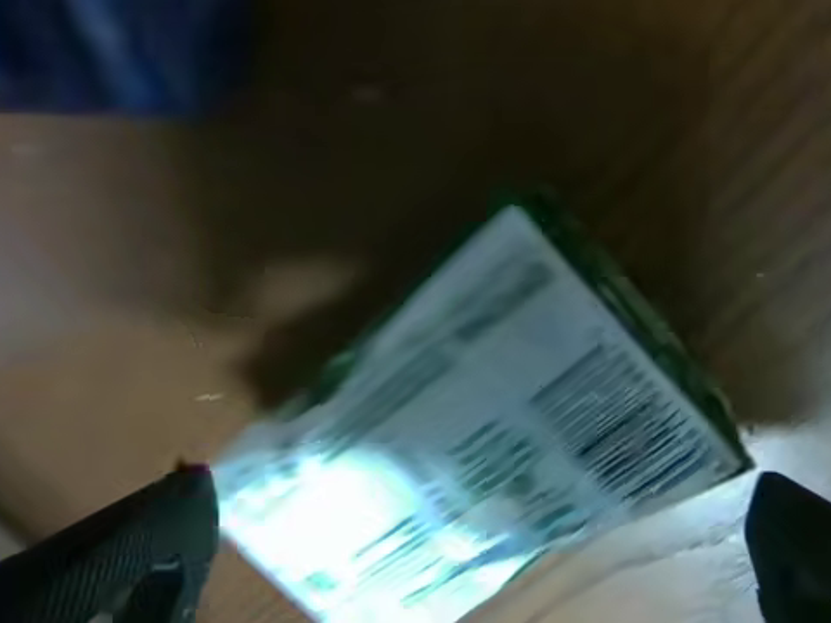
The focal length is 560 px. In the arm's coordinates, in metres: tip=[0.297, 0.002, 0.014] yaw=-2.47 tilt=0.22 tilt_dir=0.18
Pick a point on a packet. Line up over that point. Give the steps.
Packet: pixel (504, 416)
Spot straight below the gripper: (480, 515)
Gap right in the picture ≈ 0.004 m
Gap up in the picture ≈ 0.021 m
Picture right, in the arm's axes = (cos(yaw), sin(yaw)) = (cos(-2.47), sin(-2.47)) = (-0.783, -0.622)
Picture up, in the arm's axes = (-sin(yaw), cos(yaw)) = (0.622, -0.783)
Move = gap right × picture right + gap up × picture up = 0.004 × (-0.783, -0.622) + 0.021 × (0.622, -0.783) = (0.010, -0.019) m
Goal = tip + move = (0.297, 0.002) + (0.010, -0.019) = (0.307, -0.017) m
Distance to move = √(0.010² + (-0.019)²) = 0.021 m
Lined up before the move (within 0.02 m)? 0.021 ≥ 0.02, so no
